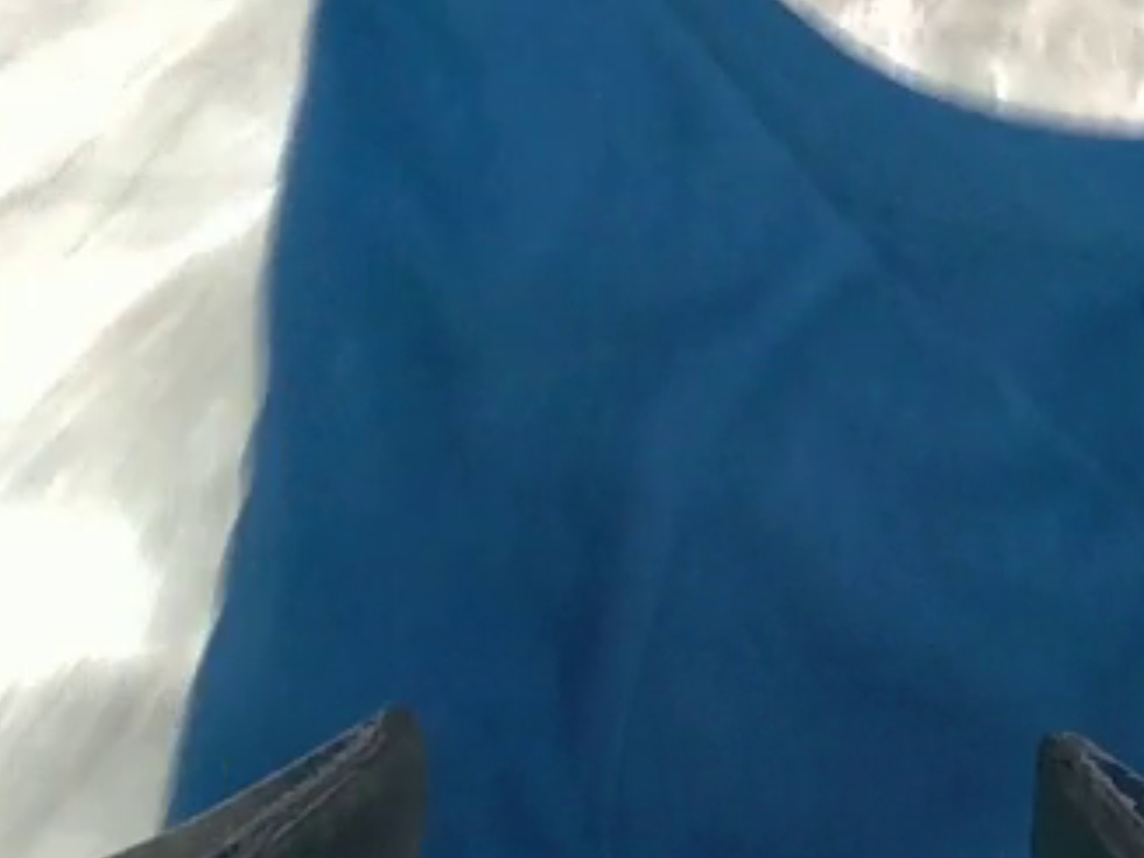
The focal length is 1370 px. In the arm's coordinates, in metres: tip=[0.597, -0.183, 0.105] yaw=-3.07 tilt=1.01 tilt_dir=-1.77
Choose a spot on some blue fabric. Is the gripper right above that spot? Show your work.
Blue fabric: pixel (771, 432)
Going straight down, the gripper lands at: (558, 738)
Gap right in the image ≈ 0.034 m
Gap up in the image ≈ 0.051 m
Image right, in the arm's axes = (cos(yaw), sin(yaw)) = (cos(-3.07), sin(-3.07)) = (-0.997, -0.072)
Image up, in the arm's axes = (-sin(yaw), cos(yaw)) = (0.072, -0.997)
Move = gap right × image right + gap up × image up = 0.034 × (-0.997, -0.072) + 0.051 × (0.072, -0.997) = (-0.030, -0.053) m
Target = tip + move = (0.597, -0.183) + (-0.030, -0.053) = (0.567, -0.236) m
Distance to move = √((-0.030)² + (-0.053)²) = 0.061 m
Lined up (within 0.02 m)? 0.061 ≥ 0.02, so no
